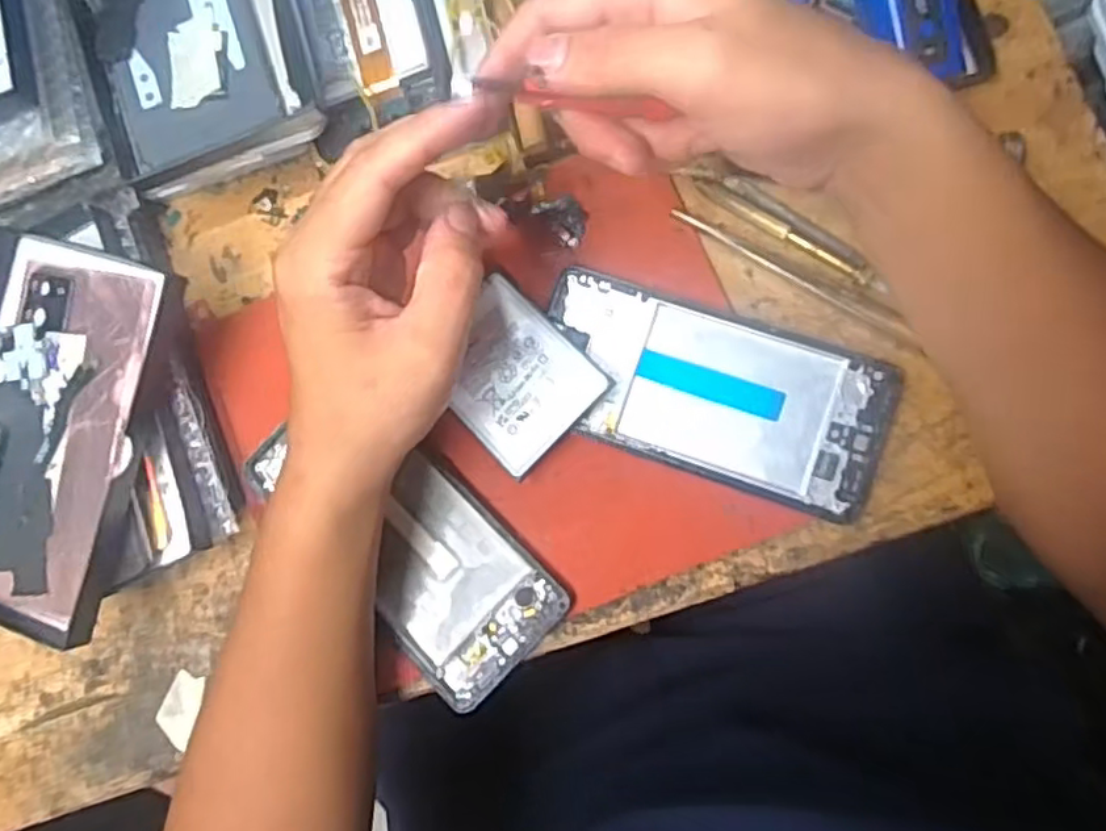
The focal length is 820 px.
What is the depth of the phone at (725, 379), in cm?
37.6
